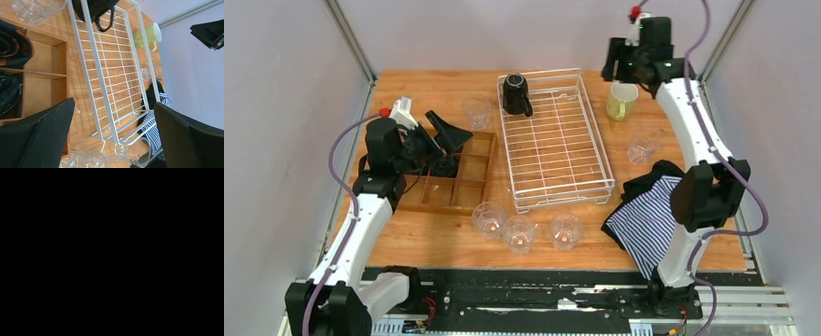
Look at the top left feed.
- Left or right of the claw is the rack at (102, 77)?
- Left.
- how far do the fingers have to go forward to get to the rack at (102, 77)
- 0.12 meters.
